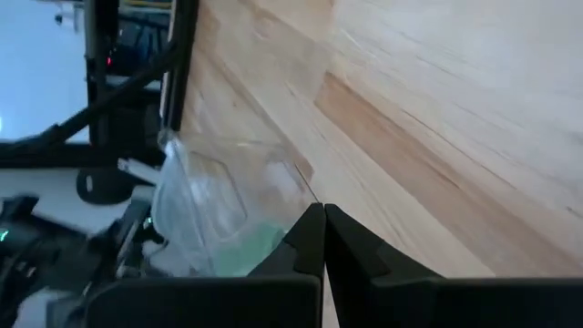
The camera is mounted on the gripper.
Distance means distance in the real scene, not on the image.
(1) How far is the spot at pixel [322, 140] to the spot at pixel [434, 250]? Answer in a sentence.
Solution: distance from the spot at pixel [322, 140] to the spot at pixel [434, 250] is roughly 11.9 cm
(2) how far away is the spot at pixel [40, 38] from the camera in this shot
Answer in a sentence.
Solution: From the lens, the spot at pixel [40, 38] is about 225.3 cm away.
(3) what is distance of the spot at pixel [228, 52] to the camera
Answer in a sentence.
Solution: The camera sees the spot at pixel [228, 52] at a depth of 39.8 cm.
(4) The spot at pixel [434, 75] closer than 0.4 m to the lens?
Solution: Yep
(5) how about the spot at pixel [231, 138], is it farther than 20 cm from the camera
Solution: Yep
